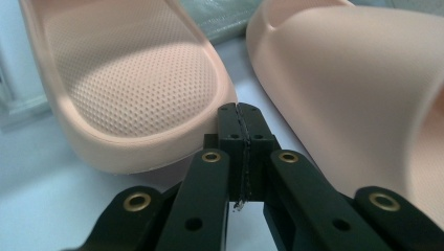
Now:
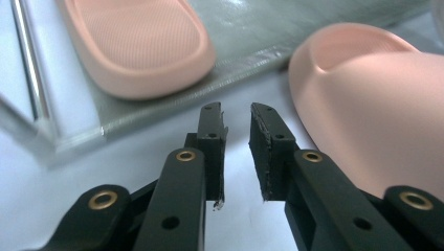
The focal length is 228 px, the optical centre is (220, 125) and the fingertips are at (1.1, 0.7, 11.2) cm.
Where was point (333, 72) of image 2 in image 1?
[282, 28]
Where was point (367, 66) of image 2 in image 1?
[309, 19]
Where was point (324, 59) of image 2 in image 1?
[275, 18]
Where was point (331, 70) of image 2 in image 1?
[280, 26]
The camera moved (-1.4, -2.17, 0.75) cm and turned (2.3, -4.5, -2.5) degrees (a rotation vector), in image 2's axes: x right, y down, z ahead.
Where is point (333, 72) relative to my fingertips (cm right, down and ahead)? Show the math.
Match in image 1: (282, 28)
Lens distortion: small
With the camera's turn undone = (282, 28) rotated by (-2.3, 4.5, 2.5) degrees = (305, 40)
Disparity in y = 40 − 72 = -32 px
Pixels from centre = 40 − 125 = -85 px
Depth = (focal length × move down − pixels from centre × move ahead) / disparity = (228 × (-2.17) − (-85) × 0.75) / (-32) = (-494.76 − (-63.75)) / (-32) = -431.01 / (-32) = 13.5 cm
Right of the camera = (x − centre x) × depth / focal length = (333 − 220) × 13.5 / 228 = 6.7 cm
Down from the camera = (y − centre y) × depth / focal length = (72 − 125) × 13.5 / 228 = -3.1 cm
Offset = (right, down, depth) − fingertips = (6.7, -3.1, 13.5) − (1.1, 0.7, 11.2) = (5.6, -3.8, 2.3) cm
Would the fingertips close on that exact spot? no
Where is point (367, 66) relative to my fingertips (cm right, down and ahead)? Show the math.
Match in image 1: (309, 19)
Lens distortion: small
With the camera's turn undone = (309, 19) rotated by (-2.3, 4.5, 2.5) degrees = (333, 31)
Disparity in y = 31 − 66 = -35 px
Pixels from centre = 31 − 125 = -94 px
Depth = (focal length × move down − pixels from centre × move ahead) / disparity = (228 × (-2.17) − (-94) × 0.75) / (-35) = (-494.76 − (-70.5)) / (-35) = -424.26 / (-35) = 12.1 cm
Right of the camera = (x − centre x) × depth / focal length = (367 − 220) × 12.1 / 228 = 7.8 cm
Down from the camera = (y − centre y) × depth / focal length = (66 − 125) × 12.1 / 228 = -3.1 cm
Offset = (right, down, depth) − fingertips = (7.8, -3.1, 12.1) − (1.1, 0.7, 11.2) = (6.7, -3.8, 0.9) cm
Would the fingertips close on that exact spot? no
